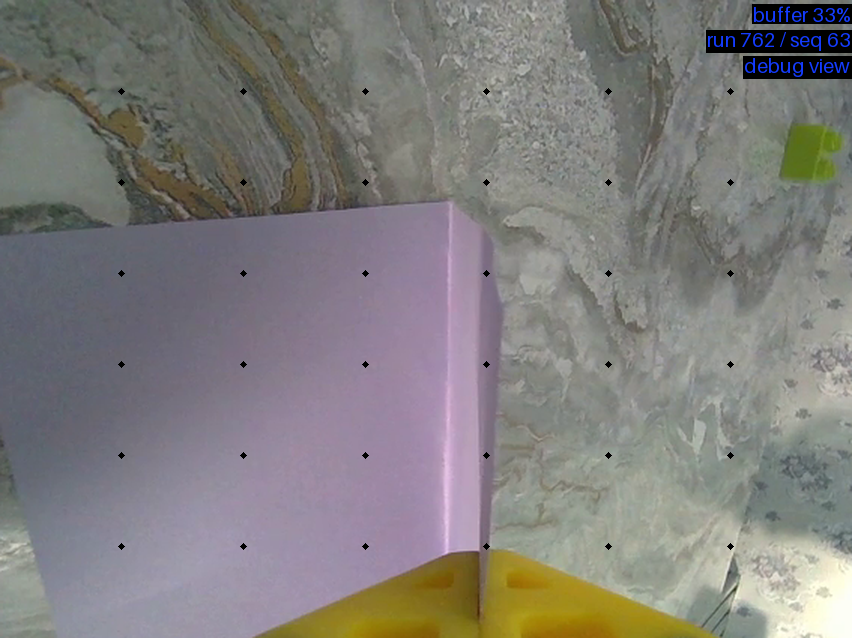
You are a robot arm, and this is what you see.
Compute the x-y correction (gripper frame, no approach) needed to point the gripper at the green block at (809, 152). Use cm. 20.0 cm right, then 3.4 cm up
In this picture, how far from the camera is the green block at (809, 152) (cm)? 34.9 cm
